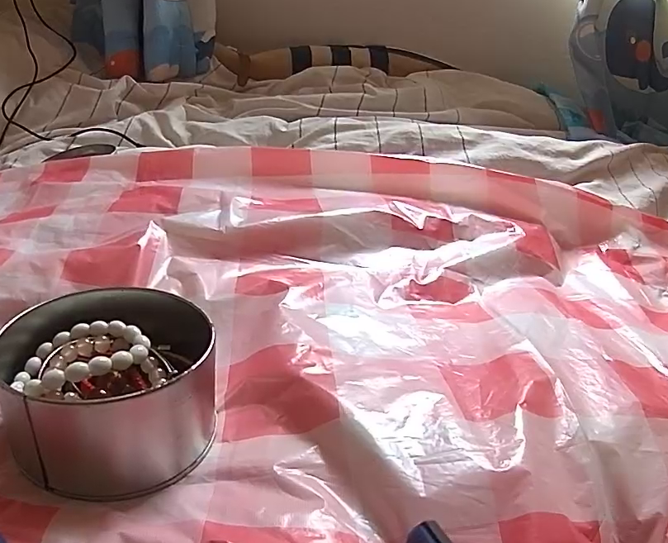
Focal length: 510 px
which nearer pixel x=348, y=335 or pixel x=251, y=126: pixel x=348, y=335
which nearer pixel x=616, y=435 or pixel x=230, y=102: pixel x=616, y=435
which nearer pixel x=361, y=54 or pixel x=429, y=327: pixel x=429, y=327
